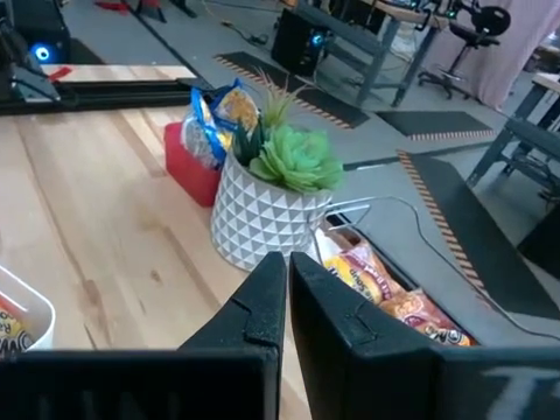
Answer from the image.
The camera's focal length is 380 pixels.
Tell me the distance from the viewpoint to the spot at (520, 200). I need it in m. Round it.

Around 3.04 metres

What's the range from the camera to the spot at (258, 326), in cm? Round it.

Around 6 centimetres

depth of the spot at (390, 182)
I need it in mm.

Around 2672 millimetres

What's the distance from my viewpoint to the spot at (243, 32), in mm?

Around 4558 millimetres

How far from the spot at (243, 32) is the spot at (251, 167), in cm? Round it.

Around 469 centimetres

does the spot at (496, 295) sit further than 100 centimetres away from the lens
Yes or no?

Yes

